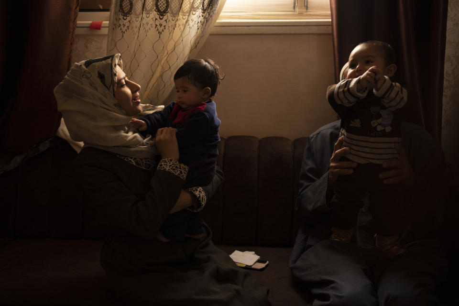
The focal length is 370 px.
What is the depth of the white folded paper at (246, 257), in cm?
175.0
